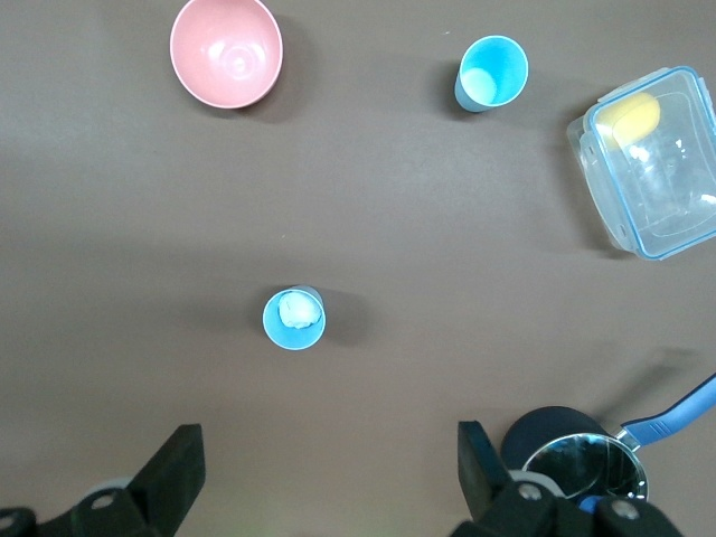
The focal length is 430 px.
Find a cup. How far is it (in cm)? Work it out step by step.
Position in the image: (493, 72)
Edge pixels: (491, 36), (491, 109)
Size in the image = 109 − 36 = 73 px
True size ≈ 8.8 cm
Distance = focal length × true size ÷ size in the image = 430 × 8.8 ÷ 73 = 51.8 cm
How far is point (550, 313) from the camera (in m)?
0.603
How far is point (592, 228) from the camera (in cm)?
58.4
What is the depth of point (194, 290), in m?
0.608
